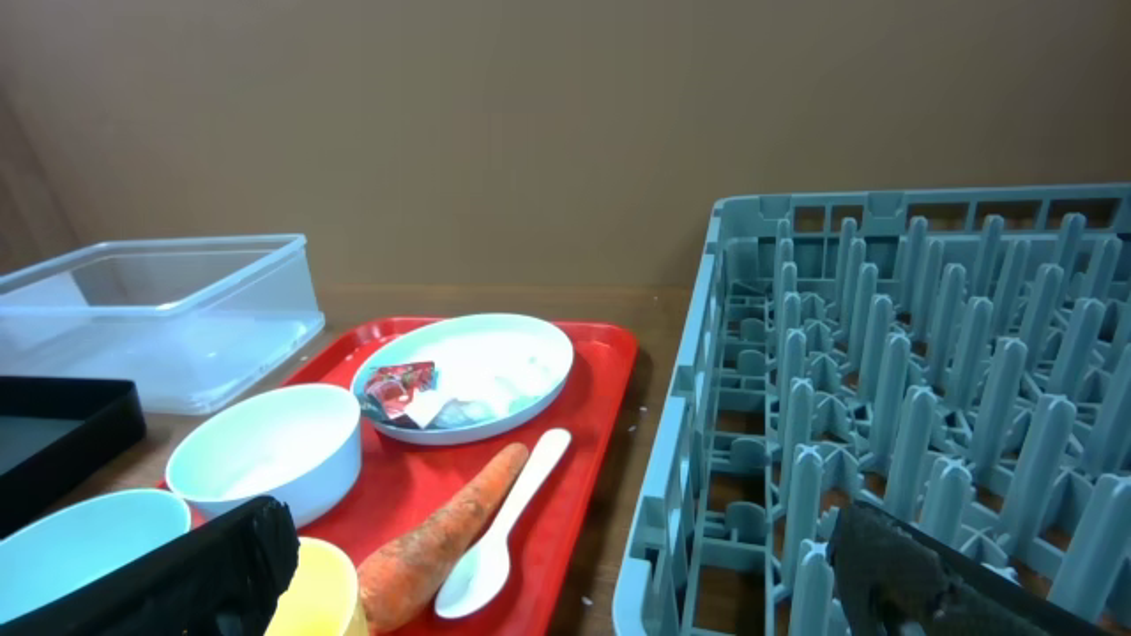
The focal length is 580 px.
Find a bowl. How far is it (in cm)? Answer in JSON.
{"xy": [276, 447], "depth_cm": 40.8}
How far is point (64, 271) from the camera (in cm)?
64.5
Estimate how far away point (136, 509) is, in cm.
32.8
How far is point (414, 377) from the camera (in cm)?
46.7
